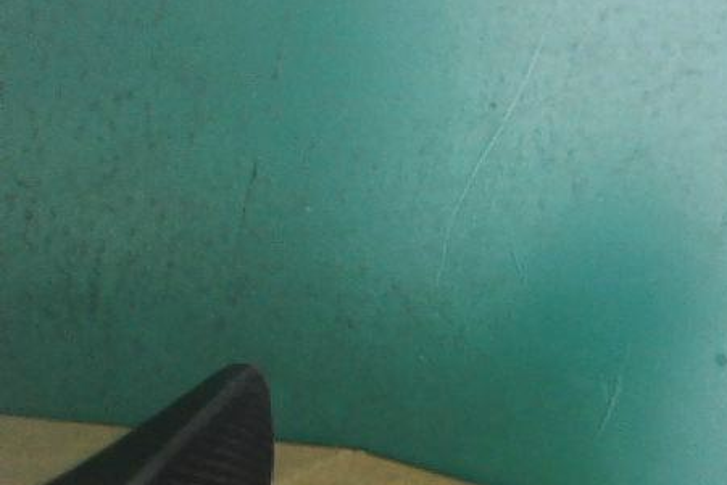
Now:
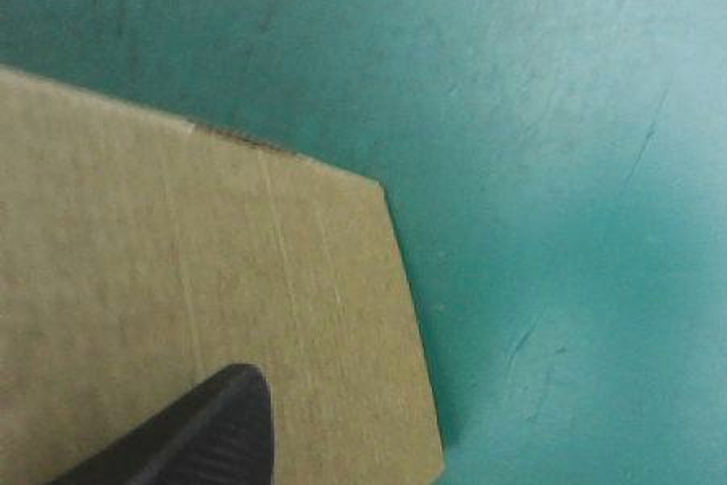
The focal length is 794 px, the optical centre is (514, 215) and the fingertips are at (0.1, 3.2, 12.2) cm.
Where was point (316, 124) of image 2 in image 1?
[289, 392]
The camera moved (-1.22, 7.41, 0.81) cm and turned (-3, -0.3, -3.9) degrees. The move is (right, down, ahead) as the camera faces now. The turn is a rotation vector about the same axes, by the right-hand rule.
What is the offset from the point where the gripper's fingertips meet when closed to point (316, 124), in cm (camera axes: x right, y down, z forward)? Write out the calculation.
Match in image 1: (289, 392)
Lens distortion: small
Without the rotation = (289, 392) rotated by (3, 0.3, 3.9) degrees = (286, 333)
Disparity in y = 333 - 124 = 209 px
Pixels from centre = 333 - 215 = 118 px
Depth = (focal length · move down - pixels from centre · move ahead) / disparity = (794 · 7.41 - 118 · 0.81) / 209 = (5883.54 - 95.58) / 209 = 5787.96 / 209 = 27.7 cm
Right of the camera = (x - centre x) · depth / focal length = (316 - 514) · 27.7 / 794 = -6.9 cm
Down from the camera = (y - centre y) · depth / focal length = (124 - 215) · 27.7 / 794 = -3.2 cm
From the fingertips = (right, down, depth) - fingertips = (-6.9, -3.2, 27.7) - (0.1, 3.2, 12.2) = (-7.0, -6.4, 15.5) cm
Between the fingers? no
